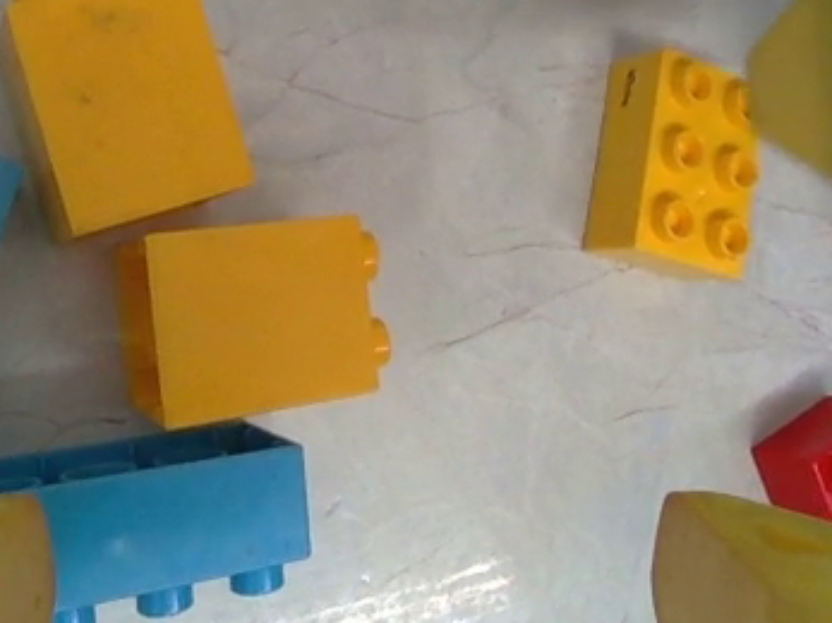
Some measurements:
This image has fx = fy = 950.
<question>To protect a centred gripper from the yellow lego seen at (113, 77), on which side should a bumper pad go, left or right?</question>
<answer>Left.</answer>
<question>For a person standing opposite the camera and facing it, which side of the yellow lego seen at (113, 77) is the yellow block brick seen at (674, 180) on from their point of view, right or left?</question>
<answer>Left.</answer>
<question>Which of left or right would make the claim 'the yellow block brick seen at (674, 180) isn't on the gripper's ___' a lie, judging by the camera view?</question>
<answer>Right.</answer>
